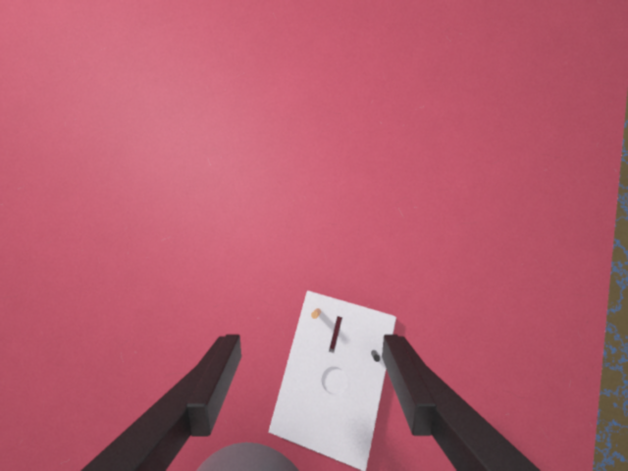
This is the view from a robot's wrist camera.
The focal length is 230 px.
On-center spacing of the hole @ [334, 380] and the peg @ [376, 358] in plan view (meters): 0.034 m
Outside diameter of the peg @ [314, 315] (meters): 0.005 m
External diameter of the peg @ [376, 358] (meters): 0.005 m
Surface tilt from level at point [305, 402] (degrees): 0 deg
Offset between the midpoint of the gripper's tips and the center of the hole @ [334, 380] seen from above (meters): 0.039 m
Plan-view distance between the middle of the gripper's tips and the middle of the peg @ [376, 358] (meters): 0.041 m
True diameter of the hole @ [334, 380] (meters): 0.018 m
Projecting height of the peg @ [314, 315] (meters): 0.023 m
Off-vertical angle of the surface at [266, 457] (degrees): 0 deg
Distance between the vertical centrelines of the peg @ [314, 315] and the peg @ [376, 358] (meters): 0.049 m
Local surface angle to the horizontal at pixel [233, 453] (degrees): 90 deg
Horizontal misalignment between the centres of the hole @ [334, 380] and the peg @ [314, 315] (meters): 0.048 m
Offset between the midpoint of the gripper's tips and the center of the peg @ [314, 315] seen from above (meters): 0.009 m
